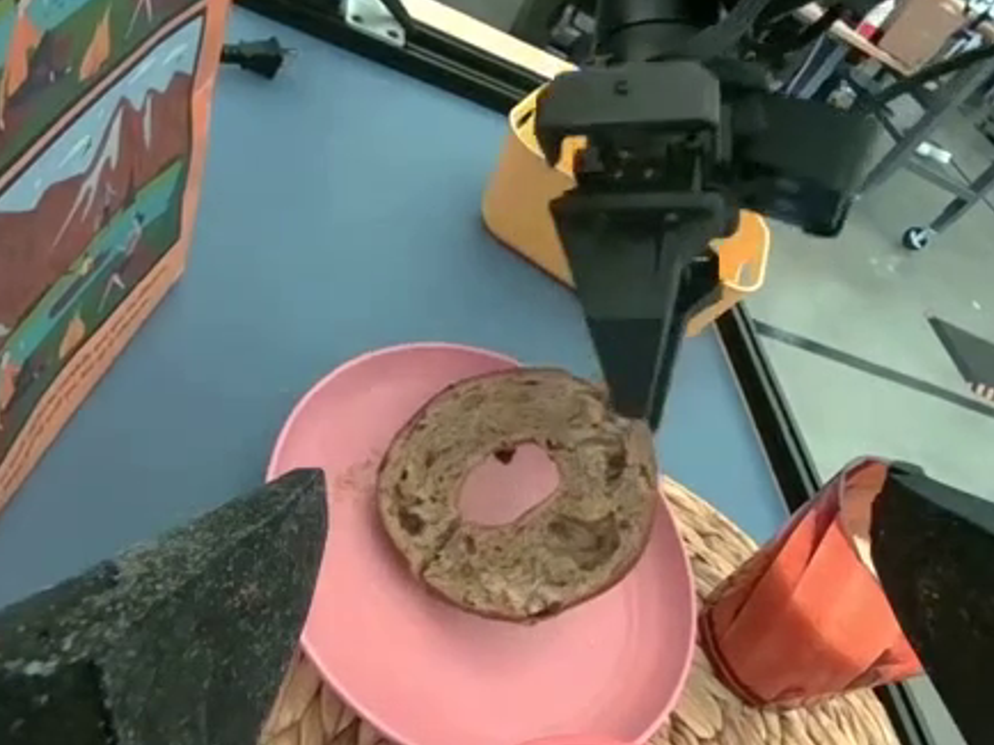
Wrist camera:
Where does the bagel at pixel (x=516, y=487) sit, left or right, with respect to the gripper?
left
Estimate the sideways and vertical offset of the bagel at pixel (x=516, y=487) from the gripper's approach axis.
left: 0.012 m, down: 0.103 m
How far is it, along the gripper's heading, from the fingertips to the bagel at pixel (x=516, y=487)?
about 0.184 m
